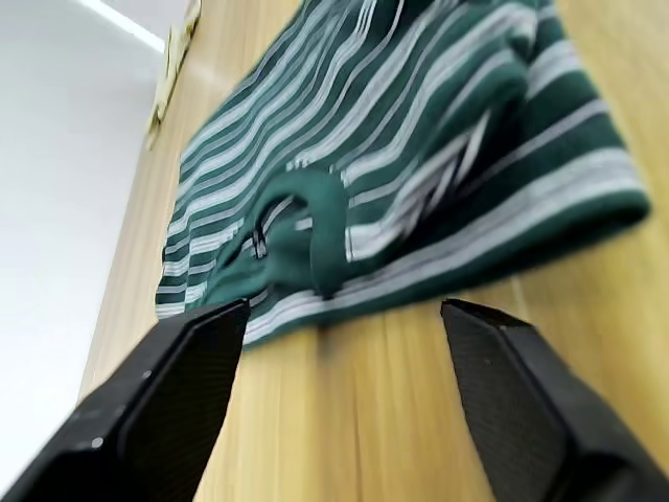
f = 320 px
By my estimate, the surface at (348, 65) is 153 mm from the camera.
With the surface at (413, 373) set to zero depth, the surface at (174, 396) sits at -40 mm.
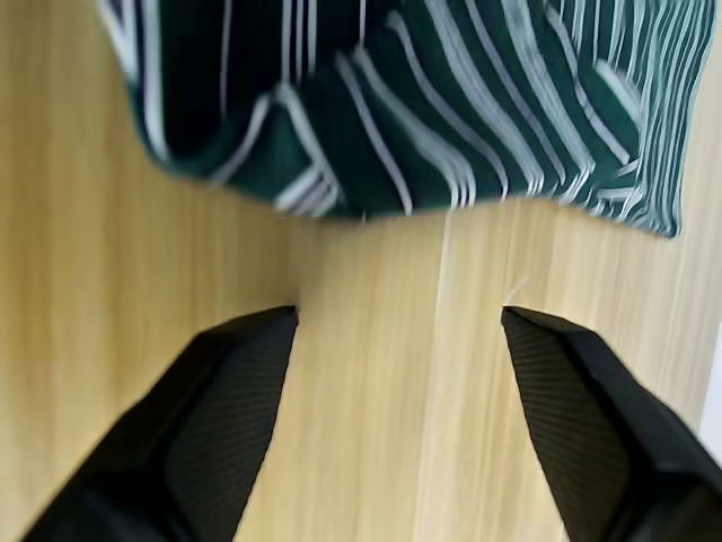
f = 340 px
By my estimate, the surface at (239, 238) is 97 mm from the camera.
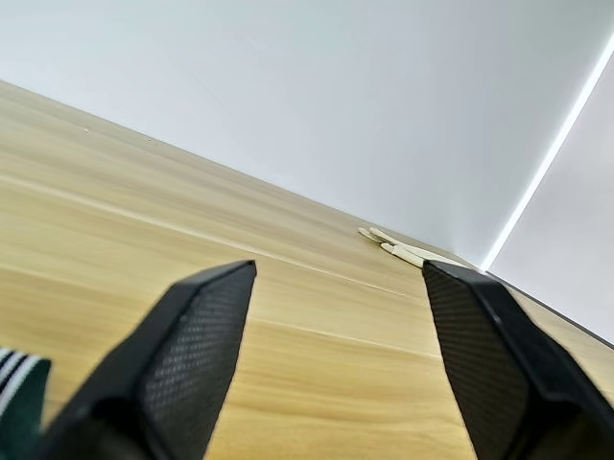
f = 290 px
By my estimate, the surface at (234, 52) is 541 mm from the camera.
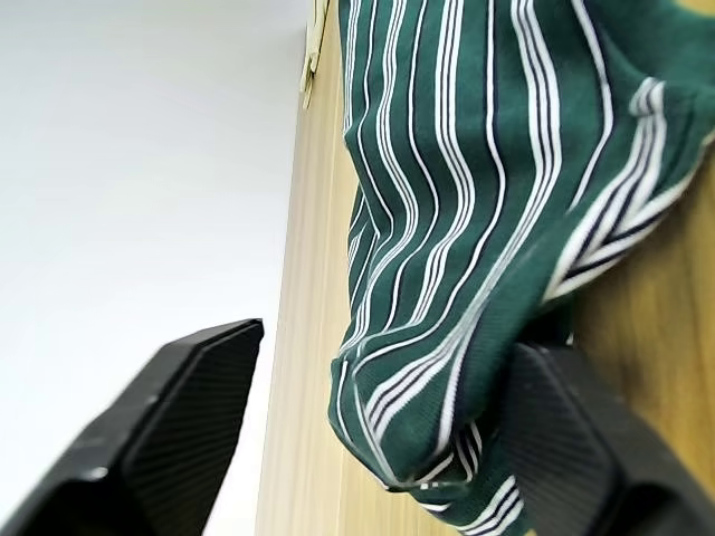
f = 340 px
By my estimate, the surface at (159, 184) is 682 mm from the camera.
